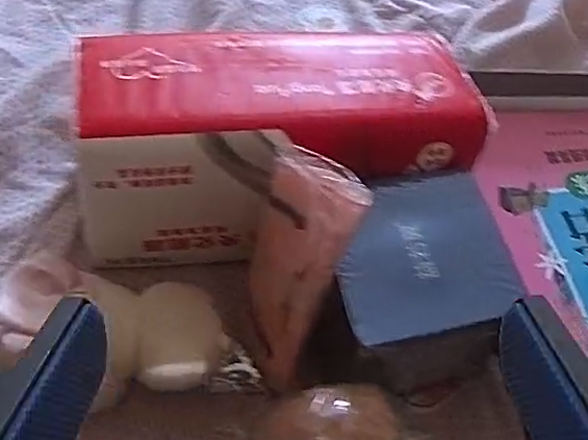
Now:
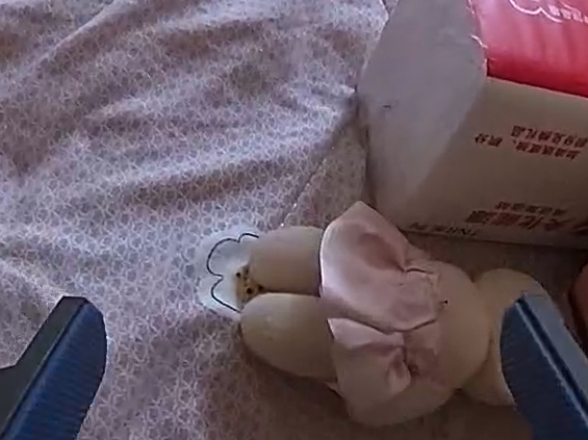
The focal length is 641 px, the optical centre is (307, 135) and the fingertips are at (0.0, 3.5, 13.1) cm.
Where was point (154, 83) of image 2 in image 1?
out of view
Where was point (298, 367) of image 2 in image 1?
[6, 375]
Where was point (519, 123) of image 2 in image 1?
[122, 166]
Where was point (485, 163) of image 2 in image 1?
[124, 203]
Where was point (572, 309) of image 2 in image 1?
[248, 308]
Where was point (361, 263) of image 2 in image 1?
[33, 293]
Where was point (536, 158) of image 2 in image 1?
[158, 190]
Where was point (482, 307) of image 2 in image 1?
[135, 313]
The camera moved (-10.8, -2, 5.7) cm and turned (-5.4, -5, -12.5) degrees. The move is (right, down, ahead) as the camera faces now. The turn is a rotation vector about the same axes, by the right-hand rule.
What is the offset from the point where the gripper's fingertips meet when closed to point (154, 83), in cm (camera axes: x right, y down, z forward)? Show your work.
Match in image 1: out of view, so can't triangulate
Estimated depth ≈ 22.5 cm
Right of the camera = (x - centre x) × depth / focal length = (154 - 307) × 22.5 / 641 = -5.4 cm
Down from the camera = (y - centre y) × depth / focal length = (83 - 135) × 22.5 / 641 = -1.8 cm
From the fingertips = (right, down, depth) - fingertips = (-5.4, -1.8, 22.5) - (0.0, 3.5, 13.1) = (-5.4, -5.3, 9.4) cm
Between the fingers? no
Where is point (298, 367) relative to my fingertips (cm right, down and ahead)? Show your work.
Match in image 1: (6, 375)
Lens distortion: too large to triangulate
Estimated depth ≈ 17.4 cm
Right of the camera ≈ -0.3 cm
Down from the camera ≈ 6.6 cm
From the fingertips = (right, down, depth) - fingertips = (-0.3, 6.6, 17.4) - (0.0, 3.5, 13.1) = (-0.3, 3.1, 4.3) cm
Between the fingers? no
